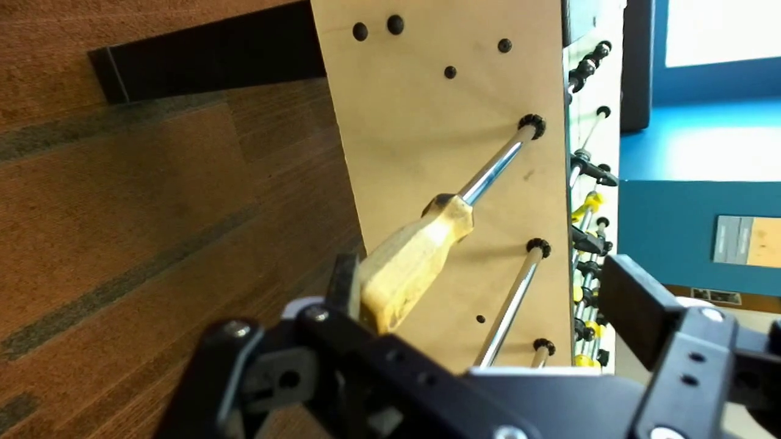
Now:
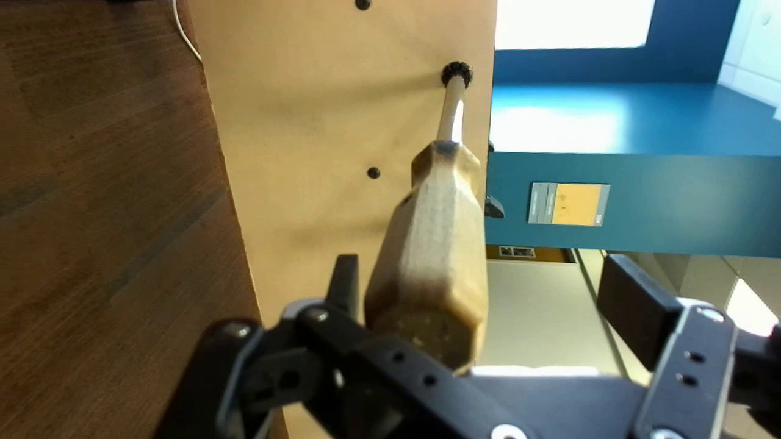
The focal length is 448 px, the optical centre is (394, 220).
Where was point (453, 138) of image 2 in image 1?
[474, 188]
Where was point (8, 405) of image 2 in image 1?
hidden
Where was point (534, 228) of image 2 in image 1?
[723, 268]
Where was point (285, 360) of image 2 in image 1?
on the gripper
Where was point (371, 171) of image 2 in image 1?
hidden
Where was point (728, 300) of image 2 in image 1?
out of view
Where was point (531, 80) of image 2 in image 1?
[730, 96]
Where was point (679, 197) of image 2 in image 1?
out of view
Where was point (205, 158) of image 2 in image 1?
hidden
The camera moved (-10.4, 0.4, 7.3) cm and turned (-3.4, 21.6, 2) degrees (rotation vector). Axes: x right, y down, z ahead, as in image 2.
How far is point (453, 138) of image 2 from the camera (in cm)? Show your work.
Same point in image 1: (474, 188)
Lens distortion: small
With the camera's turn undone = (474, 188) rotated by (3.4, -21.6, -2) degrees = (301, 161)
Parallax in x = 301 - 453 = -152 px
Pixels from centre = 301 - 394 = -93 px
Depth = (focal length · move right - pixels from centre · move ahead) / parallax = (448 · (-10.4) - (-93) · 7.3) / (-152) = (-4659.2 - (-678.9)) / (-152) = -3980.3 / (-152) = 26.2 cm
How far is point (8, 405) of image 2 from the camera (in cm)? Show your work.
Same point in image 1: hidden, so can't triangulate
Depth by eye ≈ 89.9 cm
